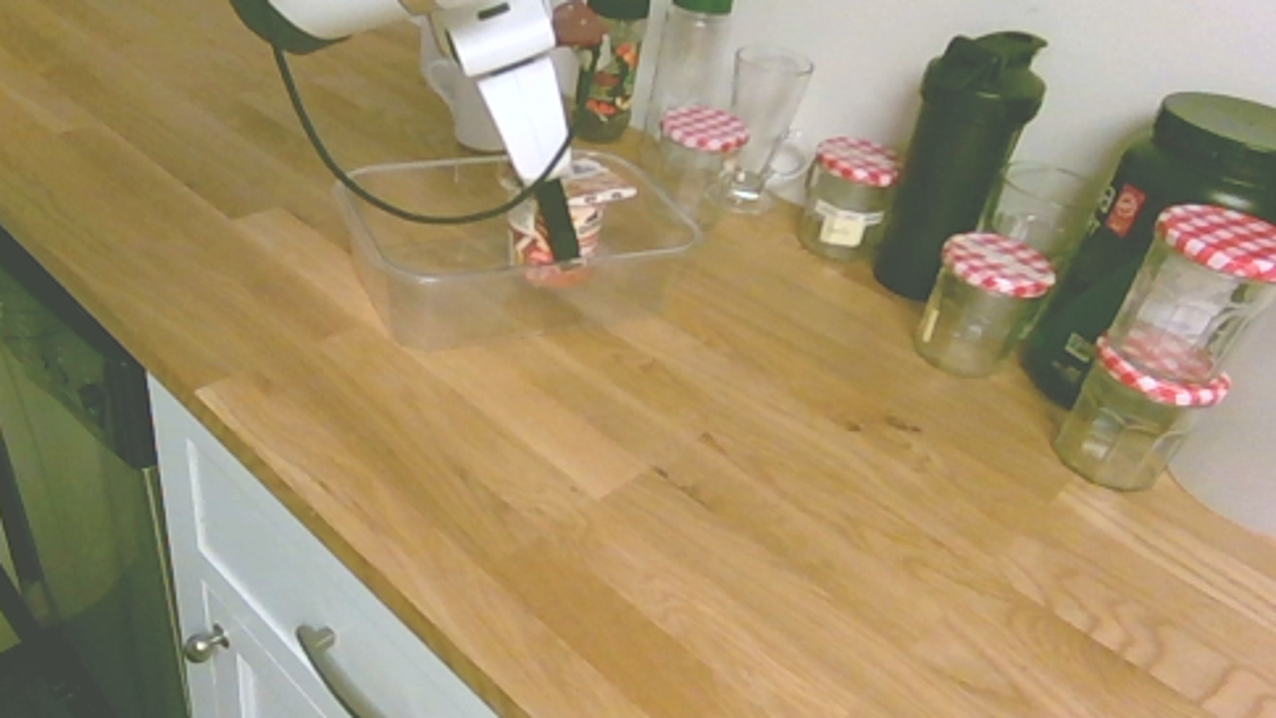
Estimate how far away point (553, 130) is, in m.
0.676
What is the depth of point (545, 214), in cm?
76.3
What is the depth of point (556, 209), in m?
0.761
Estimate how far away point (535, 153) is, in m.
0.683
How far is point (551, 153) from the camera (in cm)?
68.4
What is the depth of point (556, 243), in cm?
78.3
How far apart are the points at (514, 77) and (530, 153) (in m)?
0.049
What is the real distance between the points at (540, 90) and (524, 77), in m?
0.013
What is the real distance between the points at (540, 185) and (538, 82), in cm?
9.5
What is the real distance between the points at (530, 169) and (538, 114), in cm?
3.7
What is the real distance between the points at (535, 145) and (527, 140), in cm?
0.6
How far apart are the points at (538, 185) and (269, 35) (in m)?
0.215
